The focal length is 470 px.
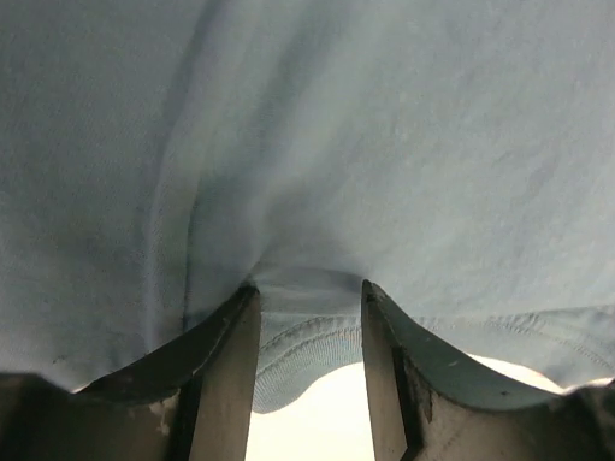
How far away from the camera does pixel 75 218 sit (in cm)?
11.6

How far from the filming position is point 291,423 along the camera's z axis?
0.197 meters

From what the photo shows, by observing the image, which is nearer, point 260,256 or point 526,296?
point 260,256

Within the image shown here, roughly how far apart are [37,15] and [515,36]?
10.7cm

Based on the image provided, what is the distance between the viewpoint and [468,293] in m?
0.165

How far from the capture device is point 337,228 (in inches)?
5.39

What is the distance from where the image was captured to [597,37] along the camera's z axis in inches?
4.76

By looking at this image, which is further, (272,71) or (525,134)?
(525,134)

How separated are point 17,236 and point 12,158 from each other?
21mm

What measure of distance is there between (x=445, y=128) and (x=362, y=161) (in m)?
0.024

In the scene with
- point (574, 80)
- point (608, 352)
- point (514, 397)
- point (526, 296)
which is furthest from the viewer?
point (608, 352)

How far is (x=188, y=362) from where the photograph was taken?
0.084 m

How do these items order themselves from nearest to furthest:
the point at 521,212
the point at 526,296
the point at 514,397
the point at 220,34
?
the point at 514,397
the point at 220,34
the point at 521,212
the point at 526,296

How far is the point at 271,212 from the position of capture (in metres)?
0.129

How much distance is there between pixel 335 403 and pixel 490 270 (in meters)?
0.086

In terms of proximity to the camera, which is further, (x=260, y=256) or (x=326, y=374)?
(x=326, y=374)

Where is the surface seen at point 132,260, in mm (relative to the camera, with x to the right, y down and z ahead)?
(-47, 8, 126)

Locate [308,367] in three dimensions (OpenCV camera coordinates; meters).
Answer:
(0.000, 0.050, 0.171)

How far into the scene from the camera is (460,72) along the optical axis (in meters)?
0.119

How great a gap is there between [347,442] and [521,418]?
195mm

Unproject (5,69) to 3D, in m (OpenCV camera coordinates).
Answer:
(-0.061, -0.032, 0.094)

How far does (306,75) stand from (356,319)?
0.288ft

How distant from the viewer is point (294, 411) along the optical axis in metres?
0.192
